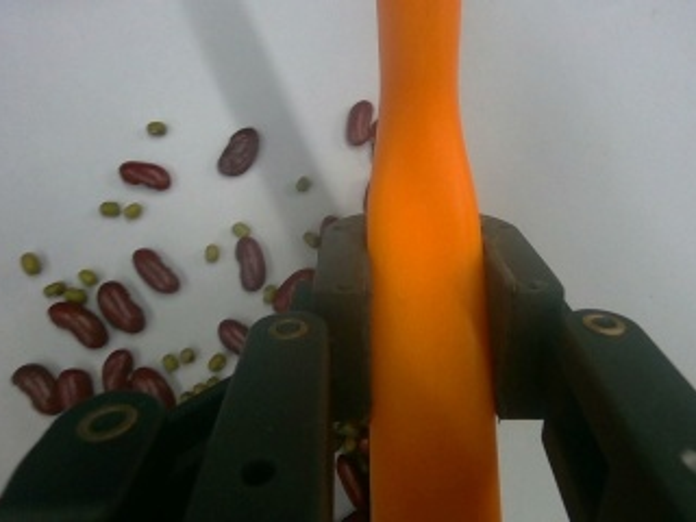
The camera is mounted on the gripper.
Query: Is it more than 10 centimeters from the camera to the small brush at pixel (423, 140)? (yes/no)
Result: no
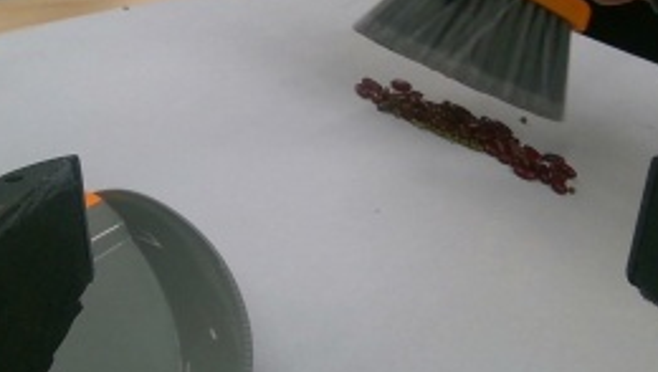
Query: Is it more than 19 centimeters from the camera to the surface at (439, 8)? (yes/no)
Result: yes
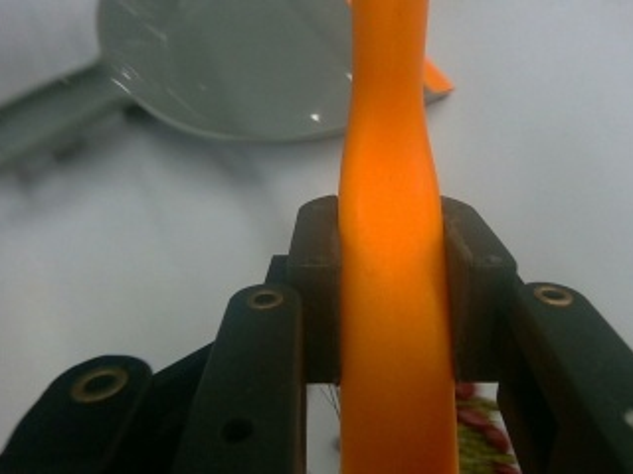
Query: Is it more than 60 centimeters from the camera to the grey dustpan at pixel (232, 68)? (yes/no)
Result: no
